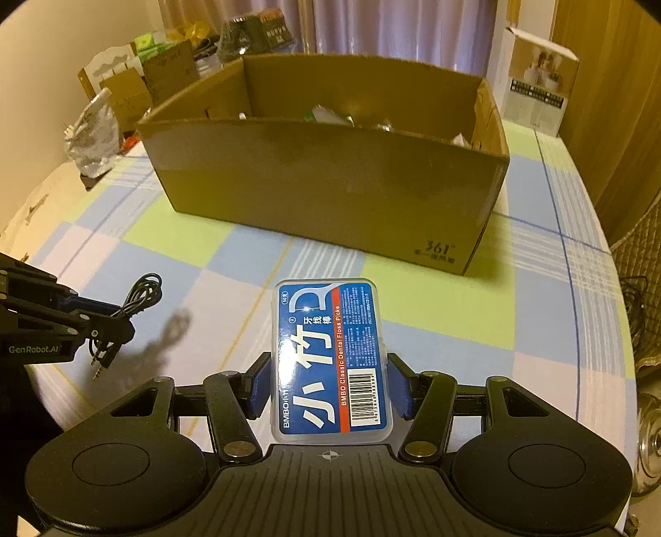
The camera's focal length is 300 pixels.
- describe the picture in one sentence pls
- A black gripper holds a clear case of dental floss picks with a blue label over a plaid-covered table, with an open cardboard box behind it and assorted clutter around.
- What's the camera depth reading for the spot at pixel column 372, row 353, in inches?
- Around 5.0 in.
- how far away is the spot at pixel column 333, row 93 from the blue label at pixel column 330, row 355
(in inches)
- Around 14.2 in.
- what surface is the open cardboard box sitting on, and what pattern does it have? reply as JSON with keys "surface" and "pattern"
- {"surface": "table with a tablecloth", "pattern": "plaid"}
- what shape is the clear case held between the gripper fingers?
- rectangular with rounded corners
- Find the distance between the blue label at pixel column 330, row 355 and the camera. (in inches)
- Around 5.0 in.
